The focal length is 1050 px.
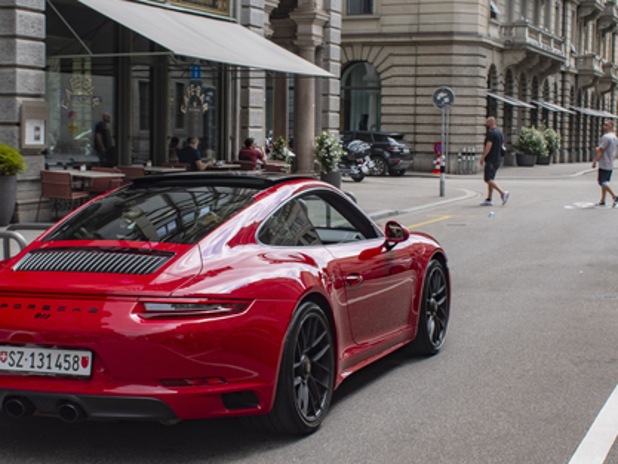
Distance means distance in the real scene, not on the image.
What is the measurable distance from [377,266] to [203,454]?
1854 mm

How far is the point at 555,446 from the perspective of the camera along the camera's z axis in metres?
5.11

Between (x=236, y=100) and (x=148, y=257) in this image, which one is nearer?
(x=148, y=257)

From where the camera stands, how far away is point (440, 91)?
26.1 meters

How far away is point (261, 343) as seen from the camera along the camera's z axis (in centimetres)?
487

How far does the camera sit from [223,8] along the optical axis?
2258 cm

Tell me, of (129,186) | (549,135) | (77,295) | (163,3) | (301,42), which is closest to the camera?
(77,295)

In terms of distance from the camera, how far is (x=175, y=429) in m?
5.36

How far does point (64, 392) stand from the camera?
4609mm

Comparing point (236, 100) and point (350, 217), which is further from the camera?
point (236, 100)

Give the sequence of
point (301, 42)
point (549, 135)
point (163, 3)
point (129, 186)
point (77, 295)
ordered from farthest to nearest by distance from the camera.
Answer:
1. point (549, 135)
2. point (301, 42)
3. point (163, 3)
4. point (129, 186)
5. point (77, 295)

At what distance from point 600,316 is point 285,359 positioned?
4844 millimetres

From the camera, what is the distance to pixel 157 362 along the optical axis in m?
4.57

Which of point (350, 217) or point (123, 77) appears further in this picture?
point (123, 77)

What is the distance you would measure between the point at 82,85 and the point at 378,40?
26.3 m

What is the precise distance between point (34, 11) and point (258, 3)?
7788mm

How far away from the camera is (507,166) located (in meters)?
49.0

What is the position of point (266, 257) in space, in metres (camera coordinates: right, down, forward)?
(-0.22, 0.13, 5.23)

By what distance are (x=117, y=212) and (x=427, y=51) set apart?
39287mm

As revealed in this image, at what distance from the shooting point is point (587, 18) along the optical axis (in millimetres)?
67485

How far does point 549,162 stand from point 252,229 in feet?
167

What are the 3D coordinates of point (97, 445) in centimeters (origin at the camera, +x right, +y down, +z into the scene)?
(-103, 104, 505)

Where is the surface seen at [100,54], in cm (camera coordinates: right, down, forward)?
(-375, -320, 1876)
